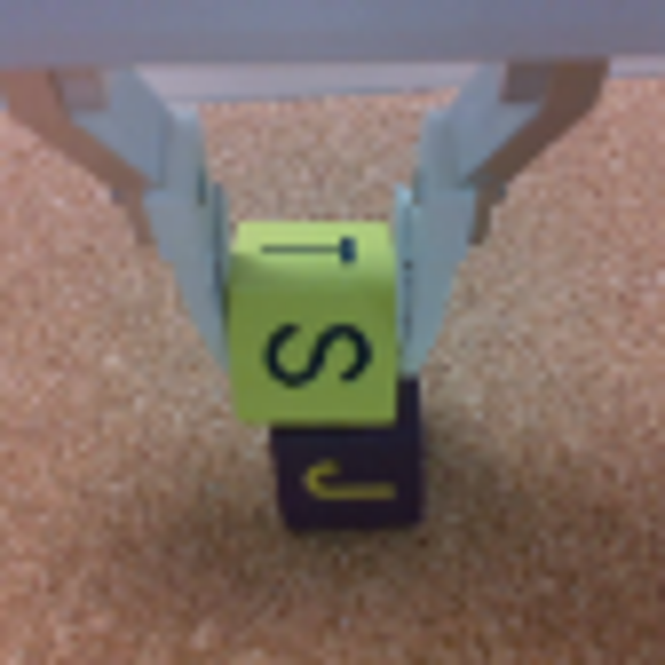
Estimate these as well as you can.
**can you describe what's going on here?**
a gripper has its two pale fingers around a yellow-green block with dark letters on it. right below it is a dark purple block with a yellow letter, and the background is a speckled brown surface.

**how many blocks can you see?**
there are two blocks.

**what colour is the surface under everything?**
it's a speckled brown, like cork.

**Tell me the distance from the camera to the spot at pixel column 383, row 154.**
approx. 13.4 in

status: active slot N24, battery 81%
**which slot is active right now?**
the active slot is N24.

